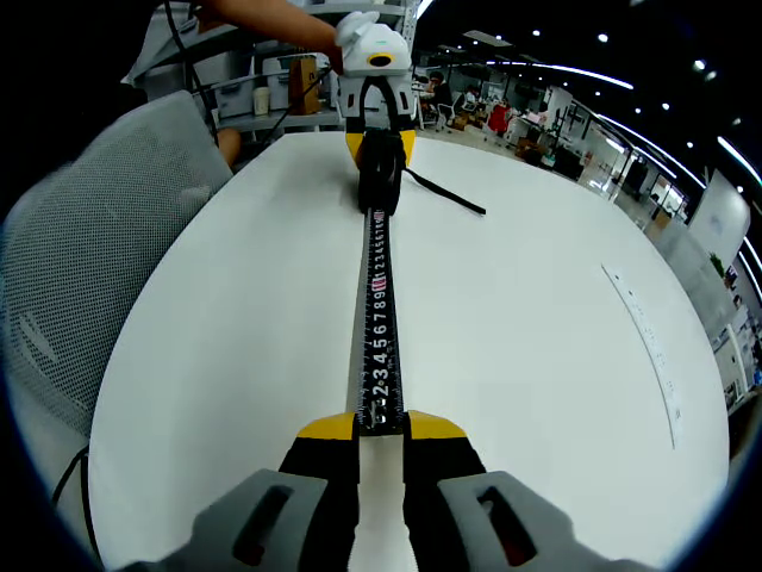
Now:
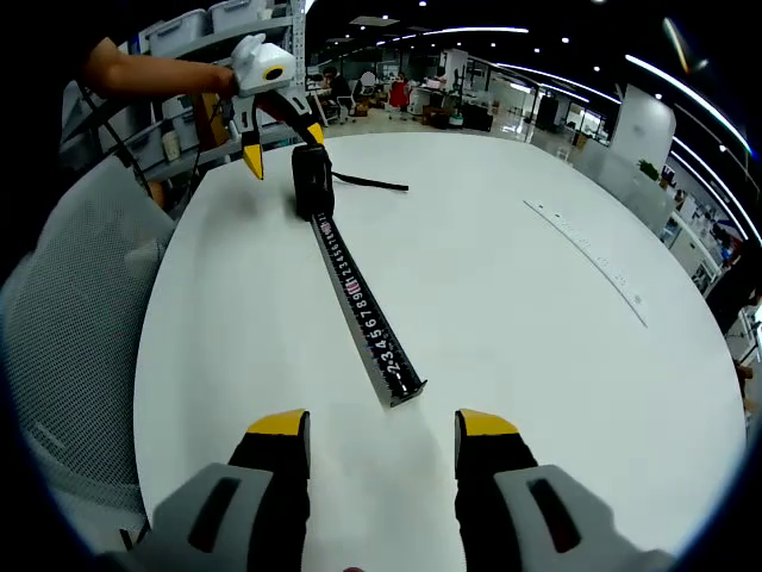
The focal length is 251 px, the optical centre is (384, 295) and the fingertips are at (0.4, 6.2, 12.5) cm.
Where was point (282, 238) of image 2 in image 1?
[333, 221]
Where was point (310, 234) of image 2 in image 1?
[361, 221]
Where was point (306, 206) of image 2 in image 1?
[367, 196]
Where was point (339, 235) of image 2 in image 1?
[389, 230]
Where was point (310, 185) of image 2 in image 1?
[373, 172]
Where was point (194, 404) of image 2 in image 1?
[176, 361]
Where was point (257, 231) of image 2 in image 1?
[311, 206]
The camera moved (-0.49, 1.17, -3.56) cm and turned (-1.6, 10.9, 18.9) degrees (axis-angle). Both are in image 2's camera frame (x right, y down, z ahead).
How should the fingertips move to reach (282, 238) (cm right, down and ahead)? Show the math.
Same point in image 1: (333, 221)
Lens distortion: too large to triangulate
Depth ≈ 27.2 cm
Right of the camera ≈ -11.8 cm
Down from the camera ≈ -6.6 cm
Offset = (right, down, depth) − fingertips = (-11.8, -6.6, 27.2) − (0.4, 6.2, 12.5) = (-12.2, -12.8, 14.7) cm
Is that point where the fingertips would close? no
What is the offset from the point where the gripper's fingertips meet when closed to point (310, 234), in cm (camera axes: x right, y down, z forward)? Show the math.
Same point in image 1: (361, 221)
Lens distortion: too large to triangulate
Depth ≈ 27.9 cm
Right of the camera ≈ -8.6 cm
Down from the camera ≈ -7.2 cm
Offset = (right, down, depth) − fingertips = (-8.6, -7.2, 27.9) − (0.4, 6.2, 12.5) = (-9.0, -13.4, 15.4) cm
Is that point where the fingertips would close? no
